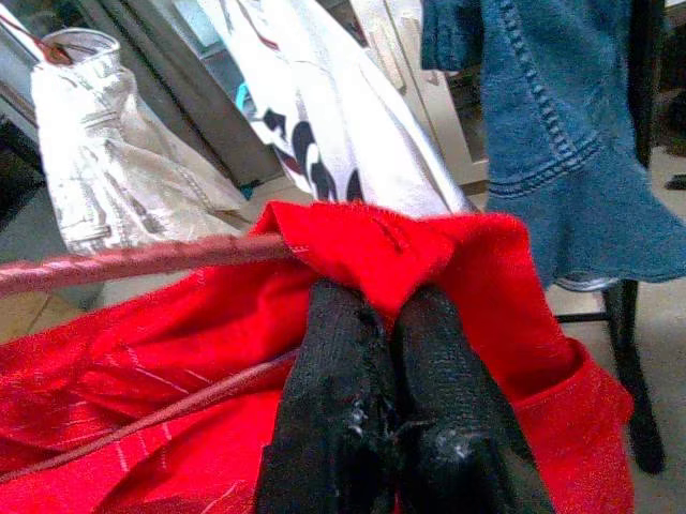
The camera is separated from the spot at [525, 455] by 56 mm.
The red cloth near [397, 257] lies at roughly 74 mm from the camera.
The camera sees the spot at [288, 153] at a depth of 566 mm.
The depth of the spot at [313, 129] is 425 mm.
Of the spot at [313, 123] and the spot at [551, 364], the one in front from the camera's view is the spot at [551, 364].
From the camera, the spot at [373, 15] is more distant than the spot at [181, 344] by 730 mm.
